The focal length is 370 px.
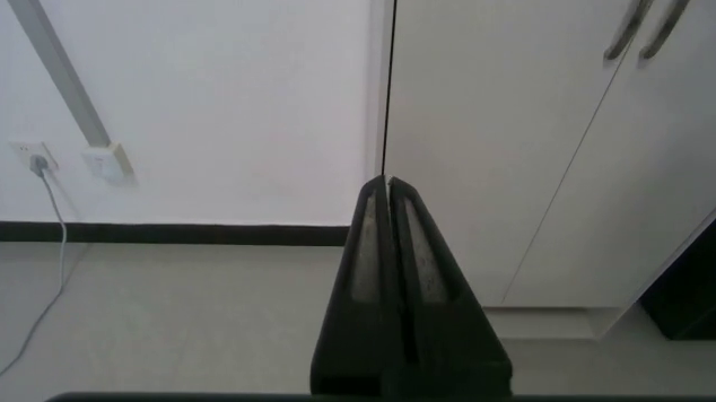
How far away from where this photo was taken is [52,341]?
76.4cm

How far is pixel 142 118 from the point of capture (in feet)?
2.40

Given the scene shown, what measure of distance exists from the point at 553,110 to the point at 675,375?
74.7 centimetres

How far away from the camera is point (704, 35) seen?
15.43 inches

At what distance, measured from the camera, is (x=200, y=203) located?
87.6 centimetres

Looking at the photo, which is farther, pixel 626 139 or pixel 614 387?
pixel 614 387

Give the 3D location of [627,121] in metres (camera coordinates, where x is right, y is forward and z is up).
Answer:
(0.337, 0.451, 0.100)

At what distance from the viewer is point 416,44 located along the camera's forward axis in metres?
0.38

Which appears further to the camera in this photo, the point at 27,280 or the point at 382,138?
the point at 27,280

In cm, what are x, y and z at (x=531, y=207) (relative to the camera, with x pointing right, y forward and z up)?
(25.6, 53.7, -0.9)

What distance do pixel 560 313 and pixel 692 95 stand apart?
1.904 ft

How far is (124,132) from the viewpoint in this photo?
29.57 inches

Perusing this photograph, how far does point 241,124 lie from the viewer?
746 mm

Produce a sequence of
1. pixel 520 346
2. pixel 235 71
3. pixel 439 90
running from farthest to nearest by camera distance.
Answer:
pixel 520 346
pixel 235 71
pixel 439 90

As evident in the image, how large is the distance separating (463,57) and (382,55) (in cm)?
9.1

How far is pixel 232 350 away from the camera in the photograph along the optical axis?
76.8 cm

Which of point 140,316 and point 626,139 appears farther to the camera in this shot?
point 140,316

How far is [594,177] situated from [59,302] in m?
1.11

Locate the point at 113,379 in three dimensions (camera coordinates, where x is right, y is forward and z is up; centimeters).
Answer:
(-49.4, 71.6, -36.2)

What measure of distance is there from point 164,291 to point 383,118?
28.43 inches

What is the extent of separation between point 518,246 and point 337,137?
1.349ft

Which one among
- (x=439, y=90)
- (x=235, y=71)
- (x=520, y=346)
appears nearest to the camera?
(x=439, y=90)

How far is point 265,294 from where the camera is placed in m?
0.86
